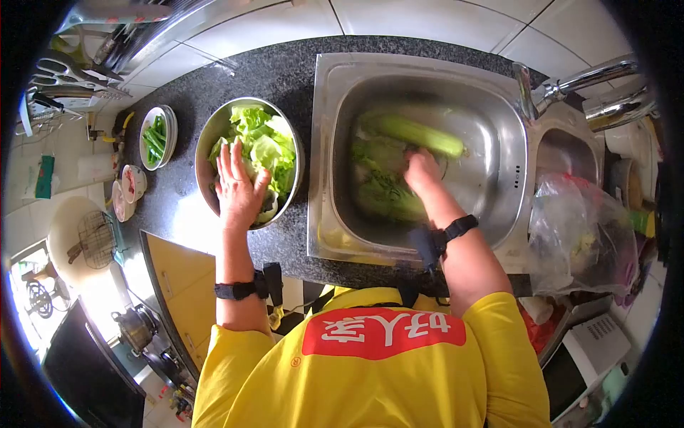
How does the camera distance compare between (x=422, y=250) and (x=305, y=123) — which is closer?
(x=422, y=250)

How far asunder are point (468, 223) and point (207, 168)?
18.90 inches

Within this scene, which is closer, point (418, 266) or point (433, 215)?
point (433, 215)

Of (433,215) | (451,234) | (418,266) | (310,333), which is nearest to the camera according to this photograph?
(310,333)

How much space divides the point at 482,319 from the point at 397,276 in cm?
22.3

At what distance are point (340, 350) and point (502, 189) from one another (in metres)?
0.454

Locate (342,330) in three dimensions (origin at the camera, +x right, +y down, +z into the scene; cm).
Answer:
(0.4, 13.8, 23.2)

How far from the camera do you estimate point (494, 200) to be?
414 mm

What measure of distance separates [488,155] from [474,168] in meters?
0.051

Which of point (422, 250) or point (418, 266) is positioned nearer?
point (422, 250)

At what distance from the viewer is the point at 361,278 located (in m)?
0.423

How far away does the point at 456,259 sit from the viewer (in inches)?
11.17

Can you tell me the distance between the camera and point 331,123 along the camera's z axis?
14.43 inches

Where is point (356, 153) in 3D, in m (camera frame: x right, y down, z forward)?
(0.040, -0.130, 0.474)

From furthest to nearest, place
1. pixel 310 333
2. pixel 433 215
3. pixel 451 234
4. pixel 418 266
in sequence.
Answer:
pixel 418 266 → pixel 433 215 → pixel 451 234 → pixel 310 333

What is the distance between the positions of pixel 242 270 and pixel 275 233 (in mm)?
146

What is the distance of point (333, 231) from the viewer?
0.406 metres

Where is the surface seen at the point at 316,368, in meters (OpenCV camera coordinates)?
(-0.022, 0.156, 0.179)

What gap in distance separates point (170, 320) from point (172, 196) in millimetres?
701

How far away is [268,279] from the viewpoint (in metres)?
0.328

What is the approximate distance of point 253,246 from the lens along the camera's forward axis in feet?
1.527

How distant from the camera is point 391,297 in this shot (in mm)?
331

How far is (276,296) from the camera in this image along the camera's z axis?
0.334 meters
